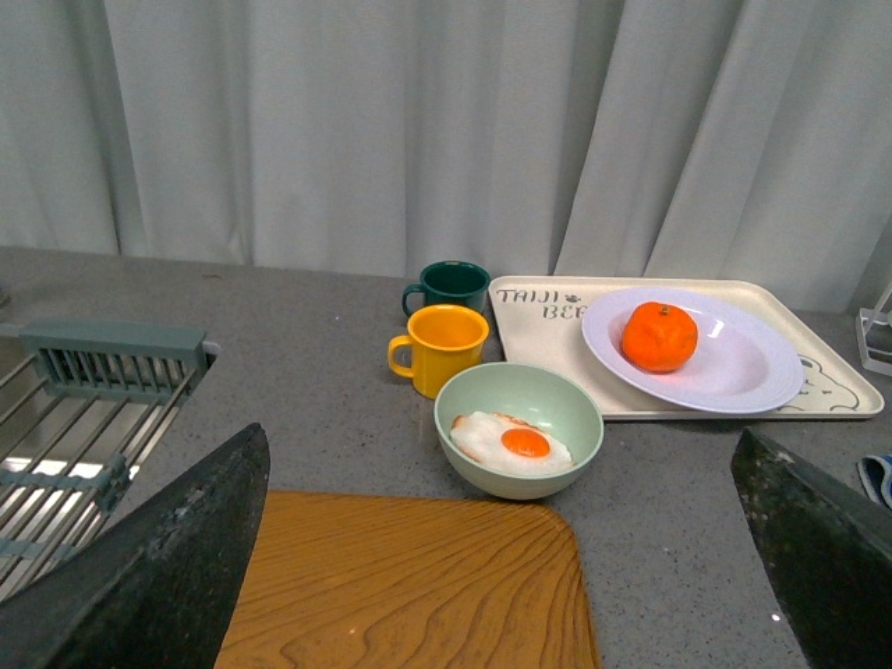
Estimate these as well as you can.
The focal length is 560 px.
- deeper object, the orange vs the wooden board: The orange.
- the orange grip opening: 74 millimetres.
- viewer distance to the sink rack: 612 millimetres.
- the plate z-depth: 606 millimetres.
